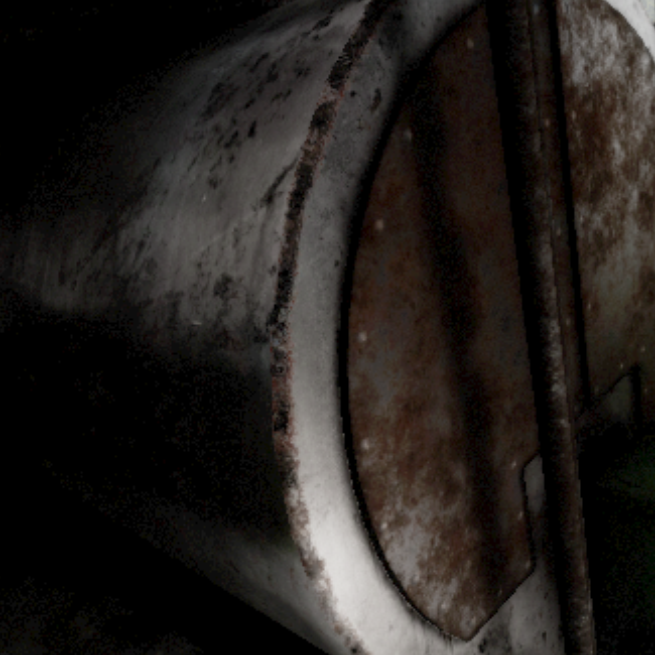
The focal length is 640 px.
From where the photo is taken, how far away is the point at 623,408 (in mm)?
3586

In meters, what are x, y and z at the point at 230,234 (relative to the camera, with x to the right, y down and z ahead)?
(-0.31, -0.30, 2.16)

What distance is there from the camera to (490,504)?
105 inches

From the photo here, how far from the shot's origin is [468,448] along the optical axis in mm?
2536

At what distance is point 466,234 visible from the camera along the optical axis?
7.99 feet

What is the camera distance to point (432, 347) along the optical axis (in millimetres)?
2345

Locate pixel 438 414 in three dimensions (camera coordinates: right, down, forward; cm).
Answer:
(42, 33, 239)

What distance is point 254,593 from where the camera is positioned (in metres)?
2.65

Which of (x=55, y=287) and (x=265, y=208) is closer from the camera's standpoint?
(x=265, y=208)

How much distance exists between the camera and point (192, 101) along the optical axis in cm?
275

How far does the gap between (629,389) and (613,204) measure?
43.8 inches

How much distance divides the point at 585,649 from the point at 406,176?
190cm

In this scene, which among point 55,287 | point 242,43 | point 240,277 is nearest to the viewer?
point 240,277

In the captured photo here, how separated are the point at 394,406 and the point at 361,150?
2.81 feet

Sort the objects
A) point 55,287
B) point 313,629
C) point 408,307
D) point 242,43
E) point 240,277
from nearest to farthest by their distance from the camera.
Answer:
point 240,277
point 408,307
point 313,629
point 242,43
point 55,287

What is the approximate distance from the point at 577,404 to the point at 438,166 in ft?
4.98

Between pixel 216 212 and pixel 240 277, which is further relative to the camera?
pixel 216 212

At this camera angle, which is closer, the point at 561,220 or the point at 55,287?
the point at 561,220

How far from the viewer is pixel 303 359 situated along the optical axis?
2003 mm

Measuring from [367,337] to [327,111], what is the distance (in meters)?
0.71

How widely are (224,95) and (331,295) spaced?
99 cm

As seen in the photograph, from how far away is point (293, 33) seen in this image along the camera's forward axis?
95.3 inches

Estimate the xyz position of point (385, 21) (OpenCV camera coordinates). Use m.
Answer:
(0.20, -0.98, 2.15)
